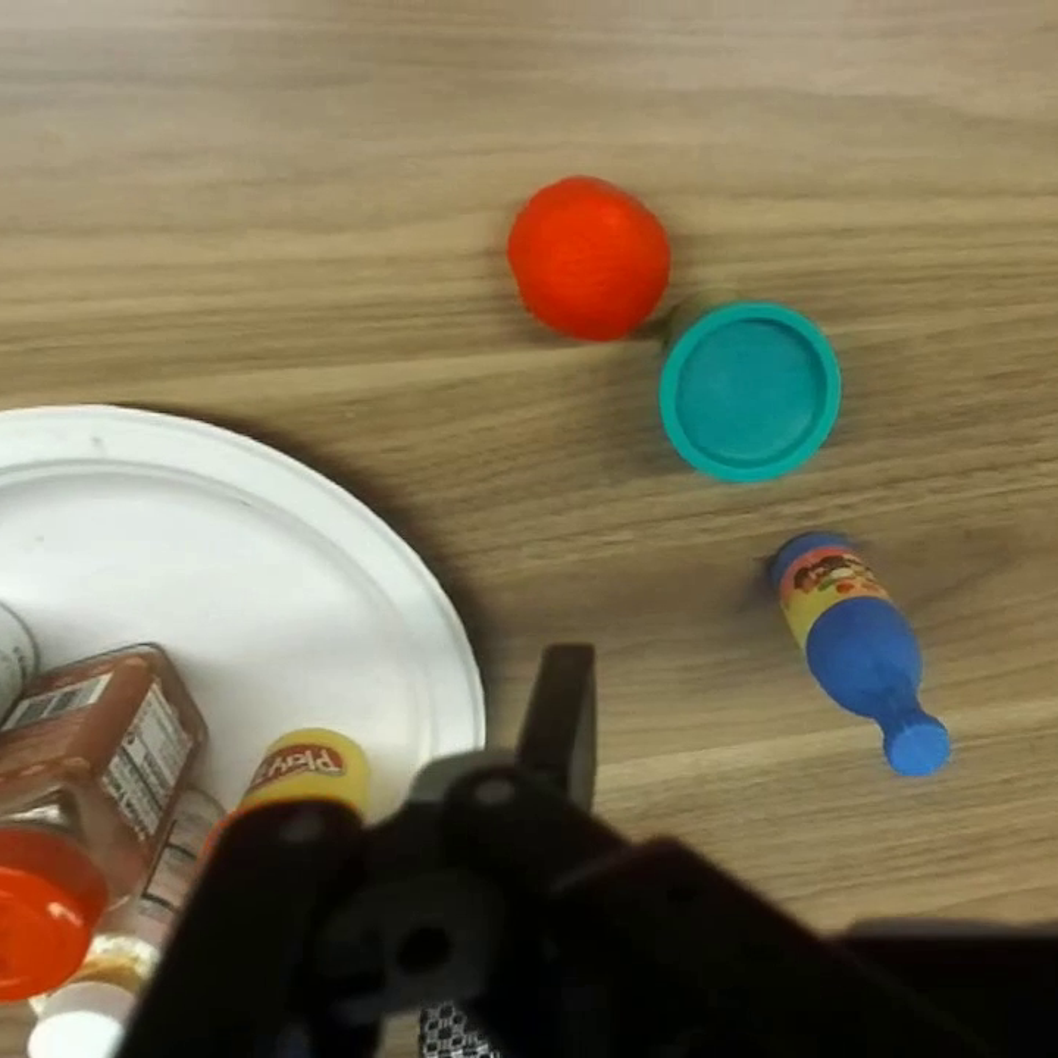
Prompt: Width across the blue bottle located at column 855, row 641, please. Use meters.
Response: 0.032m

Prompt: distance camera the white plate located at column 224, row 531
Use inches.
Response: 13.4in

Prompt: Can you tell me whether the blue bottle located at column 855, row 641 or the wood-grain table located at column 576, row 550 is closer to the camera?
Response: the blue bottle

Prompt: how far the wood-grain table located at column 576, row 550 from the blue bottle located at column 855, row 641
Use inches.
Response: 4.1in

